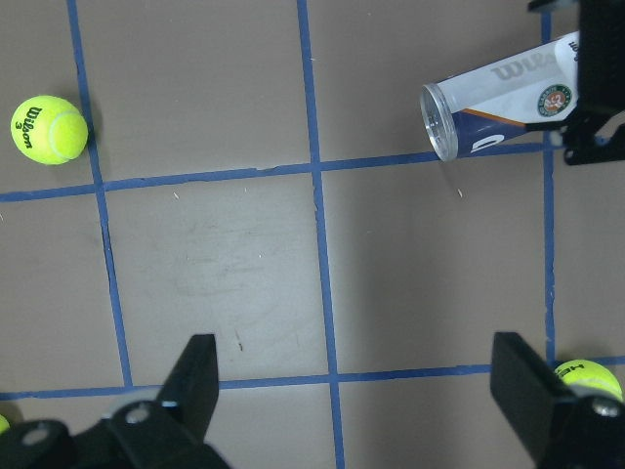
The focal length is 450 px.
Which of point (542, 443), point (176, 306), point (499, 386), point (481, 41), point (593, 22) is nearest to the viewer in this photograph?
point (542, 443)

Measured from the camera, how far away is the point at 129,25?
1.596 ft

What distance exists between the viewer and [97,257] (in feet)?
1.692

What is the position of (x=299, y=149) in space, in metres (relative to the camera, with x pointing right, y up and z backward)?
(-0.017, 0.094, -0.488)

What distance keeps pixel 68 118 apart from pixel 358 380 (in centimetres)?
41.5

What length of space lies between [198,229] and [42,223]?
181mm

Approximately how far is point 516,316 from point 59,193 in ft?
1.711

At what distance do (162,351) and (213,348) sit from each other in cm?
42.9

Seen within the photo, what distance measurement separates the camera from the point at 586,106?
0.893 ft

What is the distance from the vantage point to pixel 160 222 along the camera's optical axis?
1.664ft

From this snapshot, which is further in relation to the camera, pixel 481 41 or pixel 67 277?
pixel 67 277

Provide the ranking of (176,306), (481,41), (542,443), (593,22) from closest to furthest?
(542,443) < (593,22) < (481,41) < (176,306)

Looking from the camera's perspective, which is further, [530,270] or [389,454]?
[389,454]

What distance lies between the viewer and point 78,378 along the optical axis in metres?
0.532

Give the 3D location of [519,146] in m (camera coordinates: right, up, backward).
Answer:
(0.213, 0.094, -0.474)

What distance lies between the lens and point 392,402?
0.515m

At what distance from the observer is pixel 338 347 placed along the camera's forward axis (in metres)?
0.510

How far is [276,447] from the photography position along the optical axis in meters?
0.527

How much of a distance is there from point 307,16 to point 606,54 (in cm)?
30.9

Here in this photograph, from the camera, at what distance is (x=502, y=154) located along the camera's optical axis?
0.475 m

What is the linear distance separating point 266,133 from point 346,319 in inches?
8.77

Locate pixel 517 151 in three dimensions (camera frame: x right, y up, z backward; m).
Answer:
(0.211, 0.088, -0.474)

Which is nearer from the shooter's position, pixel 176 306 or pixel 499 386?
pixel 499 386
